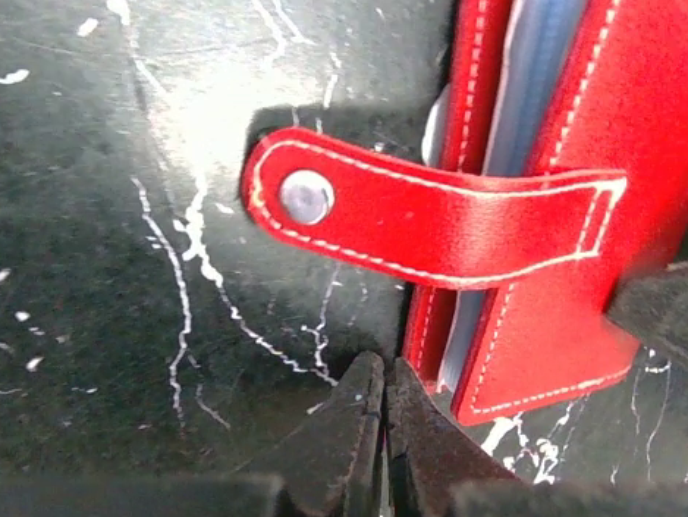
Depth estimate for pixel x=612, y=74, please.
The camera's distance to pixel x=612, y=74 comes out to 11.2 centimeters.
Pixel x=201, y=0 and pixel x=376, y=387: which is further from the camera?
Given pixel x=201, y=0 and pixel x=376, y=387, the farther one from the lens is pixel x=376, y=387.
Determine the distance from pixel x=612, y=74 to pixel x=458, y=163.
Going straight from pixel x=612, y=74 to pixel x=458, y=163 covers 3.4 centimeters.
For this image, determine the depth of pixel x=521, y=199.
The camera sees pixel x=521, y=199 at a depth of 11.3 centimeters.
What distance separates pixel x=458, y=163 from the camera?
The image puts pixel x=458, y=163 at a depth of 13.1 centimeters.
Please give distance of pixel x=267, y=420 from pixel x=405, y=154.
Going straight from pixel x=267, y=420 to pixel x=405, y=154 covers 6.5 centimeters.
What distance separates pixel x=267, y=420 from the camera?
Pixel x=267, y=420 lies at roughly 14.0 centimeters from the camera.
